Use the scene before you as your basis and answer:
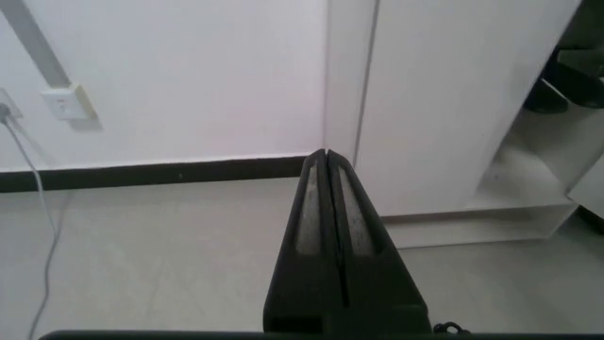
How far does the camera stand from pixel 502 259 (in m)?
0.592

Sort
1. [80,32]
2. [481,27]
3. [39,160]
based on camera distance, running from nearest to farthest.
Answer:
[481,27] → [80,32] → [39,160]

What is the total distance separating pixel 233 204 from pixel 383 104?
1.355 ft

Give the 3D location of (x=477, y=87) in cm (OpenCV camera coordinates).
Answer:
(21.1, -10.2, 36.1)

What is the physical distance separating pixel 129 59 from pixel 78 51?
0.260ft

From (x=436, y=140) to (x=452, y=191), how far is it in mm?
122

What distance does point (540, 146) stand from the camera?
0.592m

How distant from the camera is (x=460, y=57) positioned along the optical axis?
333 mm

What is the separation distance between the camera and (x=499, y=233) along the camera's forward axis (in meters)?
0.618

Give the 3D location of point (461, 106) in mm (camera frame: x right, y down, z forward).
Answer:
(201, -83, 376)

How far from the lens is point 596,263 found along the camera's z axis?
587 mm

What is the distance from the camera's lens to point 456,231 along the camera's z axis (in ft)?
1.999

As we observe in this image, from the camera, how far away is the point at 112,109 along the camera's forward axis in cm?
57.8

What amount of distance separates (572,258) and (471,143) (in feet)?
1.328

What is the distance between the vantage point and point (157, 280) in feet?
1.826

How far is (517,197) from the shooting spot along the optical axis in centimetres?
54.1

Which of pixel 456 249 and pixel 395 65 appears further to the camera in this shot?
pixel 456 249

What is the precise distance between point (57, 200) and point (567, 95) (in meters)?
0.970

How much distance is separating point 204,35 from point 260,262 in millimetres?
410

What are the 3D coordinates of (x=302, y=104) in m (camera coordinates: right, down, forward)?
(0.007, -0.136, 0.605)

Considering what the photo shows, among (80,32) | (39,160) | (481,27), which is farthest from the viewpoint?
(39,160)

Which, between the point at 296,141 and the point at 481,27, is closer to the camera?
the point at 481,27

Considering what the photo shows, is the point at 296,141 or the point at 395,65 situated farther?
the point at 296,141
